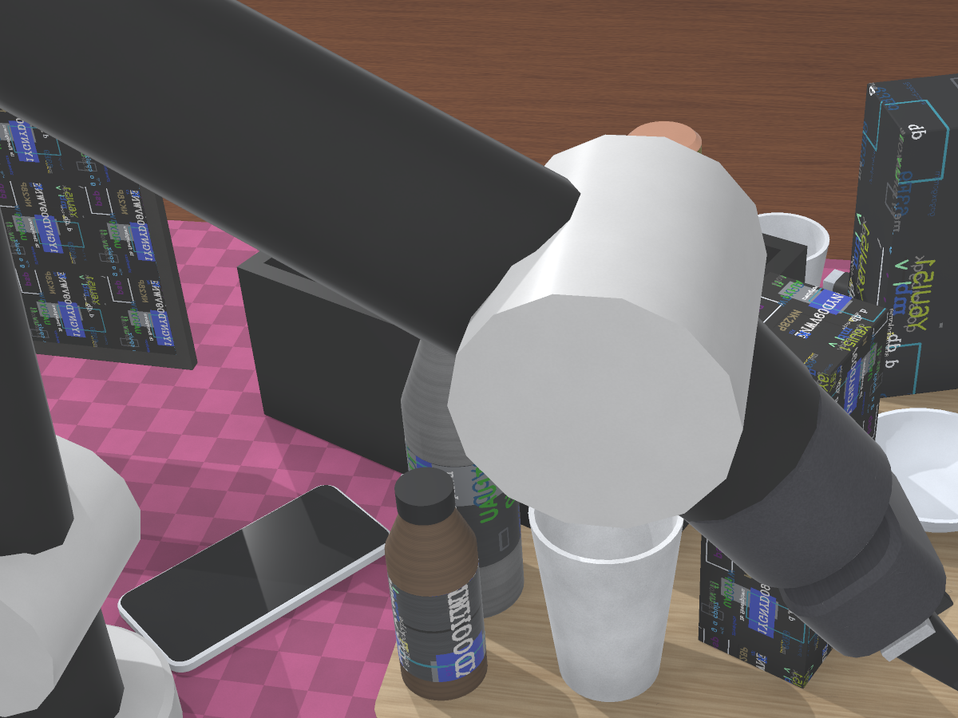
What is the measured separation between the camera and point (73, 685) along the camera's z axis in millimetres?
756

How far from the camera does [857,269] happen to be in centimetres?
102.1

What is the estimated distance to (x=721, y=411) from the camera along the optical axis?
18.57 inches

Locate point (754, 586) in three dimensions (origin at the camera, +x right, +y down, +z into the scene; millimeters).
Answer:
(144, 120, 802)

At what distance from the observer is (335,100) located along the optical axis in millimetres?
501

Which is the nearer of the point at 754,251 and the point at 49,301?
the point at 754,251

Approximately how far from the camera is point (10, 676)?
2.328 feet

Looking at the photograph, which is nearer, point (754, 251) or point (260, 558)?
point (754, 251)

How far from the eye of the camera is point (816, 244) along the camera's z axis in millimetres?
1040

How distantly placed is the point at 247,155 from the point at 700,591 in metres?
0.431

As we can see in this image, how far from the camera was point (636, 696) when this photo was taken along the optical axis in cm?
82.4

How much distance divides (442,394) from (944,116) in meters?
0.361

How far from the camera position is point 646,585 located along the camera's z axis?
2.505 ft

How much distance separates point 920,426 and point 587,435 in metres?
0.533

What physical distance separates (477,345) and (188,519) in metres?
0.532

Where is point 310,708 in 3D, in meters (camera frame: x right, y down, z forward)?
(-0.092, 0.191, 0.833)

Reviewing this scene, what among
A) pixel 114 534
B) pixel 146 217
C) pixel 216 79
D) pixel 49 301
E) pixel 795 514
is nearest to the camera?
pixel 216 79
